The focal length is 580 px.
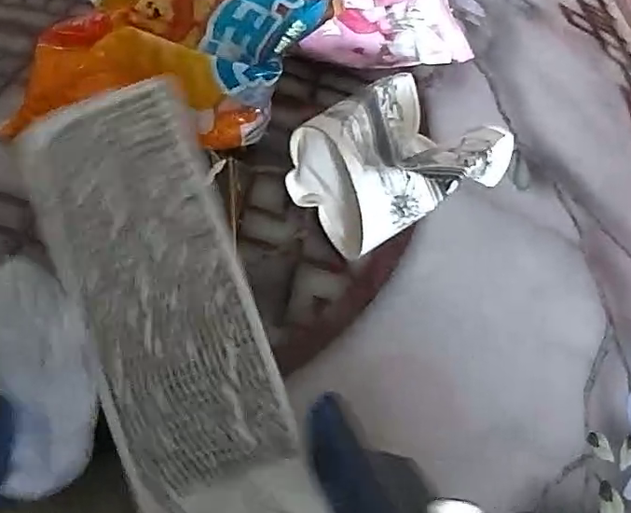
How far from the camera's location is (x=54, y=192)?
0.368ft

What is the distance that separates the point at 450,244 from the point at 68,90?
0.171m

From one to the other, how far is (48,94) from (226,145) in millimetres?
75

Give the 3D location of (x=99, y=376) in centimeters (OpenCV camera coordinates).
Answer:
(-4.3, 2.5, 10.8)

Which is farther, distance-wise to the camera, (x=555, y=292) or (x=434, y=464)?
(x=555, y=292)

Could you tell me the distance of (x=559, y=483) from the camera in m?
0.200

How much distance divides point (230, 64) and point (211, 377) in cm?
12.4

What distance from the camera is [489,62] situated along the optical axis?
34.8 cm

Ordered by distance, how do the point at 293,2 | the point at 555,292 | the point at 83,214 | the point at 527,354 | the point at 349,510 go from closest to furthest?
1. the point at 349,510
2. the point at 83,214
3. the point at 293,2
4. the point at 527,354
5. the point at 555,292

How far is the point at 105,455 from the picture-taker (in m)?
0.156

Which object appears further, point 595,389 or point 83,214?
point 595,389

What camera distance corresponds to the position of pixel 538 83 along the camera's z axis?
1.164 ft

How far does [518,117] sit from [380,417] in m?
0.211

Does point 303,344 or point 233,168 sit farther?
point 233,168

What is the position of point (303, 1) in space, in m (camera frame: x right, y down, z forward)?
(0.000, -0.089, 0.190)

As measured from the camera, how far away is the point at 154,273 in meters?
0.113

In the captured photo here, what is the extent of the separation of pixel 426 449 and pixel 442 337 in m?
0.046

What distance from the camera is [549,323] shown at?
0.241 meters

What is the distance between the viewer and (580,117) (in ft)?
1.150

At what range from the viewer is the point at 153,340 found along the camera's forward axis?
0.111m

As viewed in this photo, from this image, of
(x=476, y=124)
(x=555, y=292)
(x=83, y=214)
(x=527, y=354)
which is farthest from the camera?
(x=476, y=124)

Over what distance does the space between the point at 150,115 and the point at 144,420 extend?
0.065 metres

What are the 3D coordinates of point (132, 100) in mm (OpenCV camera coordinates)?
(-39, -35, 118)
